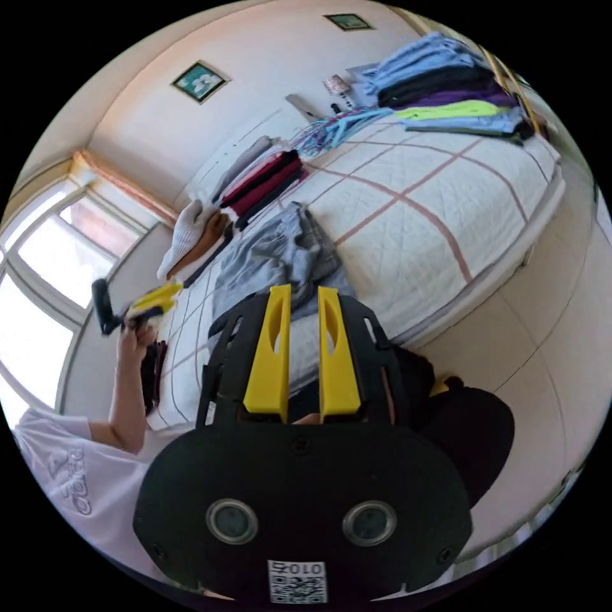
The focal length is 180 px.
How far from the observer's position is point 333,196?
0.37m

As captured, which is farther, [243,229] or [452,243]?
[243,229]

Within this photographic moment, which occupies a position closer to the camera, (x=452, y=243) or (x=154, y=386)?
(x=452, y=243)

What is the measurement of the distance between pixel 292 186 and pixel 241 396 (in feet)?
2.39

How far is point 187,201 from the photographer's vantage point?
65.71 inches

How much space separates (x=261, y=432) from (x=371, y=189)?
0.41 meters

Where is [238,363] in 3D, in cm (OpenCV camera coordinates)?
(-2.9, 2.2, 7.3)

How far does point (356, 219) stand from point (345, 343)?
286 mm

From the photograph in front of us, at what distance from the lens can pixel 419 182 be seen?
0.768 feet

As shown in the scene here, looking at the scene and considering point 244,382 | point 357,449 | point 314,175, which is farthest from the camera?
point 314,175

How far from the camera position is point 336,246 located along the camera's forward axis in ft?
0.96

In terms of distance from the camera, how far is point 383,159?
1.076 ft

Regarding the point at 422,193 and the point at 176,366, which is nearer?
the point at 422,193

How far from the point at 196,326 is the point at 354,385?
2.054 feet

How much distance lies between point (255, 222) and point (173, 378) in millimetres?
663

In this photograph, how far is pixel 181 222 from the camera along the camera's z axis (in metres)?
0.60

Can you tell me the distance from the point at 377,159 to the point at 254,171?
0.41 meters

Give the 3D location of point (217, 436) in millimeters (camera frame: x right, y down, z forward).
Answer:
(-28, 39, 45)

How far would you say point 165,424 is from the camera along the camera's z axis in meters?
0.52

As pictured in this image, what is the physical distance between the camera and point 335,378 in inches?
2.75

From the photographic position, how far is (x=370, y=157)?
36.6 cm

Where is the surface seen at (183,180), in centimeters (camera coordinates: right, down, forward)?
(-145.0, -157.0, 147.4)

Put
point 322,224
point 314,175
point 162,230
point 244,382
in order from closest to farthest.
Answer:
point 244,382 < point 322,224 < point 314,175 < point 162,230
